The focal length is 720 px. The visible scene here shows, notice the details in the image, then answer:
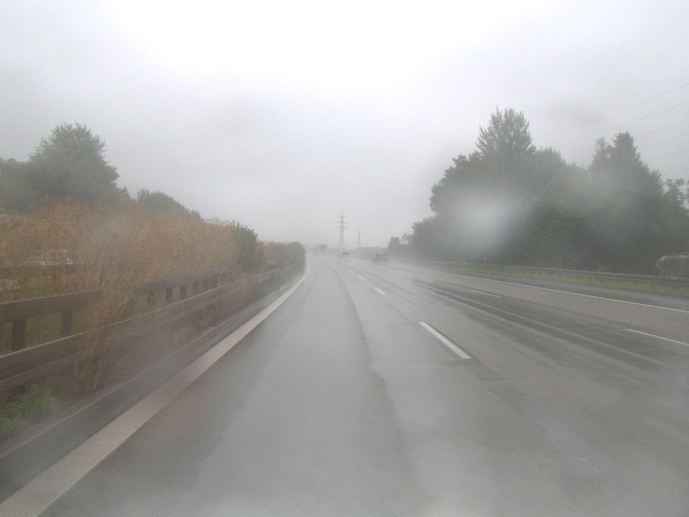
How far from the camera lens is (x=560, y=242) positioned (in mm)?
60712

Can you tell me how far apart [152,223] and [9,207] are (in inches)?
252

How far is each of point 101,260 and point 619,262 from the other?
2057 inches

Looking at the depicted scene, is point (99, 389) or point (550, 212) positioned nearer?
point (99, 389)

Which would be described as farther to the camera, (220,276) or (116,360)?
(220,276)

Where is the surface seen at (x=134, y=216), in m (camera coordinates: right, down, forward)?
(-4.03, -0.77, 13.81)

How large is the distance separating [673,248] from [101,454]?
76.9m

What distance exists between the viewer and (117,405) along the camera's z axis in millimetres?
7164

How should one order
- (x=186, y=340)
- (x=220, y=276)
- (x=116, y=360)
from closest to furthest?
(x=116, y=360), (x=186, y=340), (x=220, y=276)

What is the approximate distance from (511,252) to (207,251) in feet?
178

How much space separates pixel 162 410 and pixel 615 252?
5353cm

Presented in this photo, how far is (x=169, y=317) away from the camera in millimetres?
9684

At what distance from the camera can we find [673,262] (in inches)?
1723

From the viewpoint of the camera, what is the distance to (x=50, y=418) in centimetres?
608

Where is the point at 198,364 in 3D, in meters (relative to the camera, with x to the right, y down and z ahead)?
(-2.02, 1.39, 9.97)

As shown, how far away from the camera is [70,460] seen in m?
5.32

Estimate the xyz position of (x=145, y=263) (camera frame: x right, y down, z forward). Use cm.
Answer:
(-340, 8, 1235)

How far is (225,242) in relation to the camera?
21.0m

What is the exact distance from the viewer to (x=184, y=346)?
35.7 ft

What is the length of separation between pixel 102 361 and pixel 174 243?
627 cm

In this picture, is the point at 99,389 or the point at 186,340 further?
the point at 186,340

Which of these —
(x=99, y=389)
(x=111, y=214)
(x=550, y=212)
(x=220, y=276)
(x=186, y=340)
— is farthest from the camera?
(x=550, y=212)

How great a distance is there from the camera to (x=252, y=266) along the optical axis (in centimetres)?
2332
